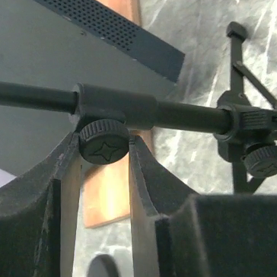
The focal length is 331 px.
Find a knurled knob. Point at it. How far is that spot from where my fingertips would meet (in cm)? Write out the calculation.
Where the fingertips would meet: pixel (105, 139), depth ~ 14.9 cm
Knurled knob: pixel (103, 140), depth ~ 13.7 cm
Forward = object depth - fingertip depth = 13.7 - 14.9 = -1.2 cm
Right of the fingertips ~ 0.0 cm
Down from the fingertips ~ -0.1 cm
Distance = sqrt(forward**2 + right**2 + down**2) = sqrt((-1.2)**2 + 0.0**2 + (-0.1)**2) = 1.2 cm
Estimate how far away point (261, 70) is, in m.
0.258
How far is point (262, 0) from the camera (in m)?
0.266
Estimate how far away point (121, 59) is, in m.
0.305
